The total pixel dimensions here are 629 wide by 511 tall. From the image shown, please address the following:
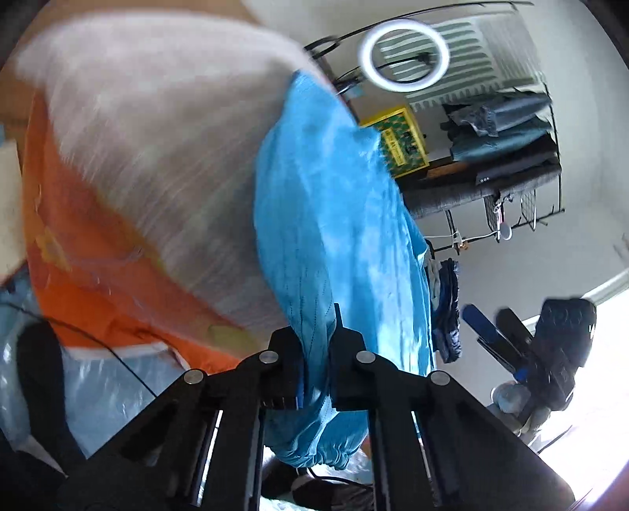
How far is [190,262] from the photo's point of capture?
0.12 metres

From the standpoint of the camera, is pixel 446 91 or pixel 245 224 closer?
pixel 245 224

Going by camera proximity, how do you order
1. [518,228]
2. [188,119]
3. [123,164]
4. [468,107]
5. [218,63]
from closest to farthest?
[123,164], [188,119], [218,63], [468,107], [518,228]

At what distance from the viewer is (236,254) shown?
0.441 feet

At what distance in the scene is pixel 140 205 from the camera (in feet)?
0.32

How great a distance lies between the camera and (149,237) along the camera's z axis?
10.6cm

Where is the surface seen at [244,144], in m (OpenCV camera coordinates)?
(-0.055, -0.082, 0.170)

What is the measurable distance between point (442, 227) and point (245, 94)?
5.167 feet

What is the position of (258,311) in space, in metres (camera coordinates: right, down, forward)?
(-0.035, 0.038, 0.142)

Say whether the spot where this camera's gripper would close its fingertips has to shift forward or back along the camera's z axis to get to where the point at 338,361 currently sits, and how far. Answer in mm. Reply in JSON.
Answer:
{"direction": "back", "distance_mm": 50}

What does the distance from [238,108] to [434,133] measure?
1340mm

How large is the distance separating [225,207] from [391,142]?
1130 millimetres

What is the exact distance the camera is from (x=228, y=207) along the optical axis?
0.14 meters

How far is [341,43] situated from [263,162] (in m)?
1.24

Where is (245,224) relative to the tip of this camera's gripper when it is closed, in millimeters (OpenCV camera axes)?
(-43, -51, 17)

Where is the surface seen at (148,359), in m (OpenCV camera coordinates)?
(-0.265, 0.175, 0.285)

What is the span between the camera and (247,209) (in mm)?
153

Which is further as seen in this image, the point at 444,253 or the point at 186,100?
the point at 444,253

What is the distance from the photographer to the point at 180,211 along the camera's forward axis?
0.11 meters

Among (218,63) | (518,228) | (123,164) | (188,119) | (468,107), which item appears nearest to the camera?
(123,164)

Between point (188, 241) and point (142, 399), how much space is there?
0.34 meters

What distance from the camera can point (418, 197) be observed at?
3.626ft

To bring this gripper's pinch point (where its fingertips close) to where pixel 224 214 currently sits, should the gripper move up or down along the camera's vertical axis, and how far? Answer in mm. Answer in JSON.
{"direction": "up", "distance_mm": 56}

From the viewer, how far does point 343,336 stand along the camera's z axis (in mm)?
95

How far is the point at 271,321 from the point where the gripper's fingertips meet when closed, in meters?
0.03

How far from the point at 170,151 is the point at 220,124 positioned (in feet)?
0.18
